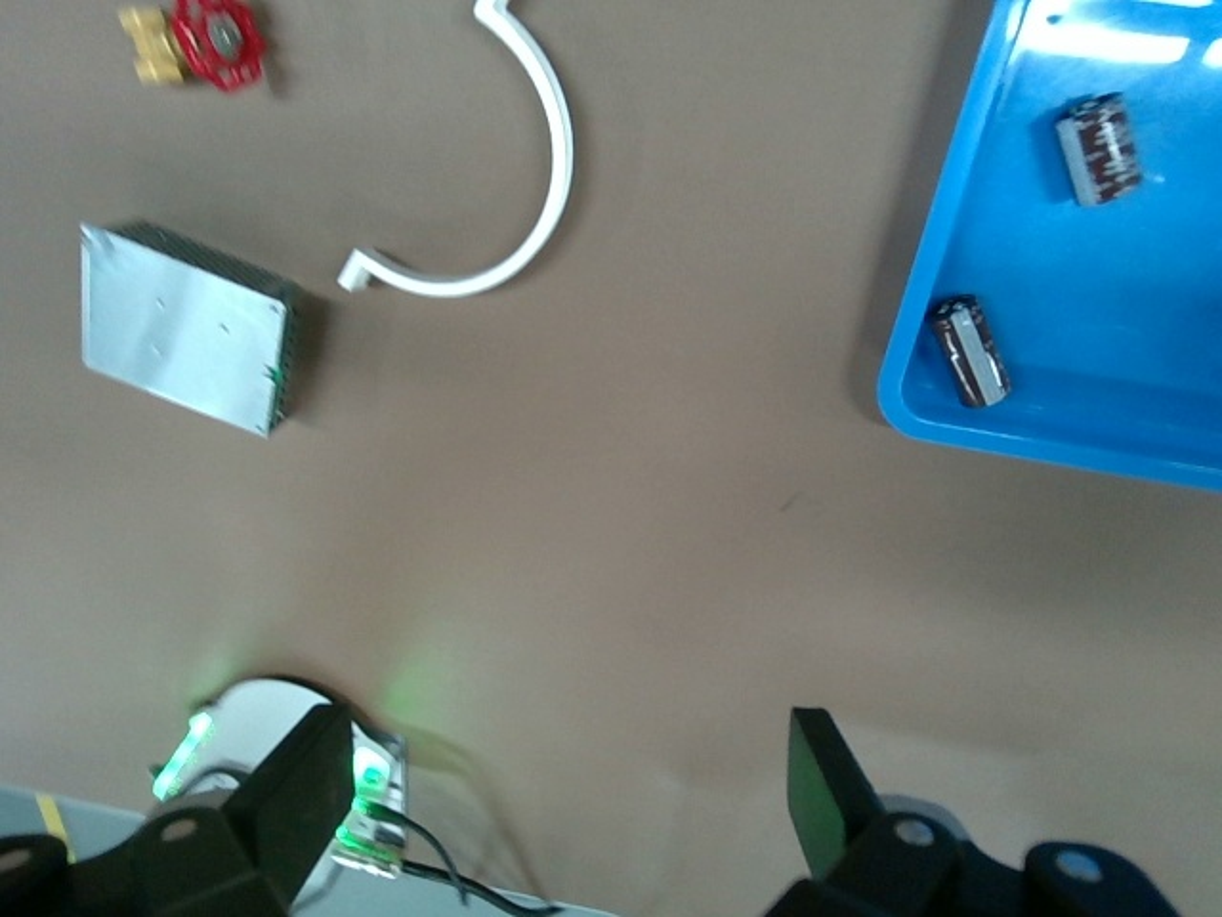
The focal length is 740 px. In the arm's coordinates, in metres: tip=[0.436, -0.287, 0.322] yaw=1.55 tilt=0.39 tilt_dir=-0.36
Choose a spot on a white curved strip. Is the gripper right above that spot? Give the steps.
White curved strip: pixel (367, 266)
Where the gripper would land: (668, 333)
Error right in the picture ≈ -0.179 m
Error up in the picture ≈ 0.045 m
Picture right, in the arm's axes = (cos(yaw), sin(yaw)) = (cos(1.55), sin(1.55)) = (0.021, 1.000)
Picture up, in the arm's axes = (-sin(yaw), cos(yaw)) = (-1.000, 0.021)
Move = error right · picture right + error up · picture up = -0.179 · (0.021, 1.000) + 0.045 · (-1.000, 0.021) = (-0.049, -0.178) m
Goal = tip + move = (0.436, -0.287) + (-0.049, -0.178) = (0.387, -0.465) m
Length of the move = √((-0.049)² + (-0.178)²) = 0.185 m
Lined up (within 0.02 m)? 0.185 ≥ 0.02, so no
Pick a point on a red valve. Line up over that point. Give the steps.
Red valve: pixel (218, 37)
Where the gripper would land: (668, 333)
Error right in the picture ≈ -0.236 m
Error up in the picture ≈ 0.166 m
Picture right, in the arm's axes = (cos(yaw), sin(yaw)) = (cos(1.55), sin(1.55)) = (0.021, 1.000)
Picture up, in the arm's axes = (-sin(yaw), cos(yaw)) = (-1.000, 0.021)
Move = error right · picture right + error up · picture up = -0.236 · (0.021, 1.000) + 0.166 · (-1.000, 0.021) = (-0.171, -0.233) m
Goal = tip + move = (0.436, -0.287) + (-0.171, -0.233) = (0.265, -0.520) m
Length of the move = √((-0.171)² + (-0.233)²) = 0.289 m
Already lined up (within 0.02 m)? 0.289 ≥ 0.02, so no
